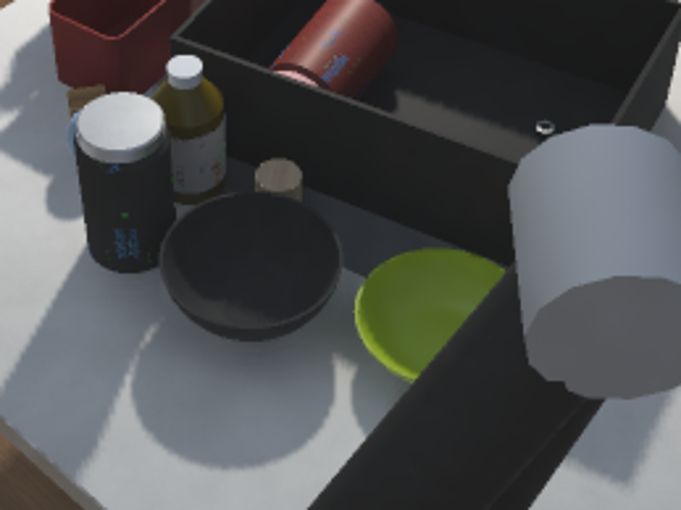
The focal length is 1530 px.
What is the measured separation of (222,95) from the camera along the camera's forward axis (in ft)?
4.314

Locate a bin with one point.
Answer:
(111,11)

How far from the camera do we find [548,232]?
773 mm

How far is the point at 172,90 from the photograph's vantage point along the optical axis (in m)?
1.284

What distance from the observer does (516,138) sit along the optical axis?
1.422m

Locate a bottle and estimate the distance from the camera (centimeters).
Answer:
(193, 130), 129.1 centimeters

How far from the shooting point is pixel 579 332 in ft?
2.506

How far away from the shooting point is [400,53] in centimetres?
149.9
